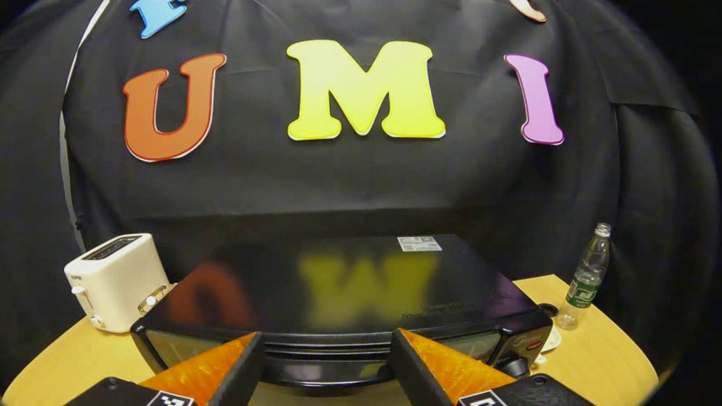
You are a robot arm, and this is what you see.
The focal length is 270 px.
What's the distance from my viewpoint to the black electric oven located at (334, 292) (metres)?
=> 0.191
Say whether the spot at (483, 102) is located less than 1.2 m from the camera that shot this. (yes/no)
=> Yes.
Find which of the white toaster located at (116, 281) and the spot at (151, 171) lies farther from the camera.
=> spot at (151, 171)
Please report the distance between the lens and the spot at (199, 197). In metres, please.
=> 0.500
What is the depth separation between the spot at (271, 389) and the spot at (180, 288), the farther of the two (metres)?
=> 0.072
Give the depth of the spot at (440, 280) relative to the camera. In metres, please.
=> 0.208
